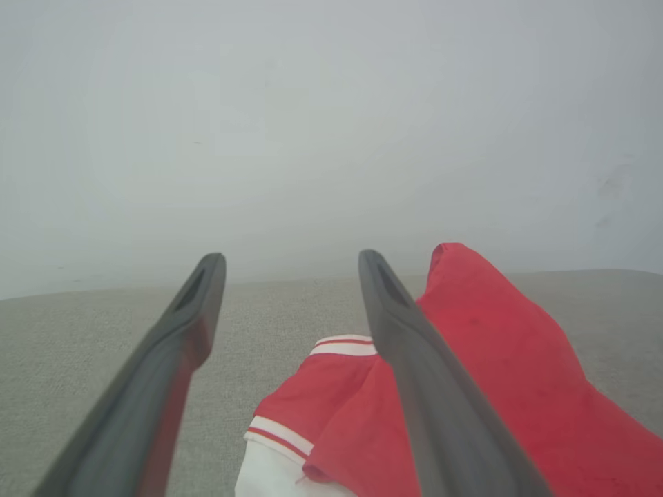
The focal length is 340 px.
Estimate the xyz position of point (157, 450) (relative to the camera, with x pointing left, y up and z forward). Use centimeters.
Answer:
(3.2, -3.7, 5.9)

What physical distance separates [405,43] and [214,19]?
0.299 metres

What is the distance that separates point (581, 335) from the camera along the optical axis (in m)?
0.386

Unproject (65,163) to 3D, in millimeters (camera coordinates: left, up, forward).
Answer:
(427, 136, 499)

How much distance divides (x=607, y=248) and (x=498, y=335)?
0.735 metres

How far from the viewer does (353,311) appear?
0.398m

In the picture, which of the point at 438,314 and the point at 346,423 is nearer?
the point at 346,423

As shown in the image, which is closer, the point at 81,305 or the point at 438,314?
the point at 438,314

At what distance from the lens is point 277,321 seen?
0.371 meters

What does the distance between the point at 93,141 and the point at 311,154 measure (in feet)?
1.153

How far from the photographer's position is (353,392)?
0.258 metres

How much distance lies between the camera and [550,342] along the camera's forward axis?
0.276m

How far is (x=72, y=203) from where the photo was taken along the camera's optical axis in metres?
0.526

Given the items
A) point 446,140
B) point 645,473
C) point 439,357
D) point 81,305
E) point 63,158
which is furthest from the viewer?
point 446,140

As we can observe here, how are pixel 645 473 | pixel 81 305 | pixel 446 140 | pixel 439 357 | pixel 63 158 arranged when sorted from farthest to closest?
pixel 446 140, pixel 63 158, pixel 81 305, pixel 645 473, pixel 439 357

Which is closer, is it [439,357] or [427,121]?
[439,357]

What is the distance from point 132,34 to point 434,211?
1.925 ft

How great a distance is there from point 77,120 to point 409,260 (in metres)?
0.636

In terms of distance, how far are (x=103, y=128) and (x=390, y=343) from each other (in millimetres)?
592

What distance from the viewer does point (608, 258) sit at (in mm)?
820

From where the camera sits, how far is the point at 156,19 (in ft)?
1.479

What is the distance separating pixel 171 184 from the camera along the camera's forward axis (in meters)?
0.547

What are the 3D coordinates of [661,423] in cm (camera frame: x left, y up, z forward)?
(-27.3, -14.5, 28.2)
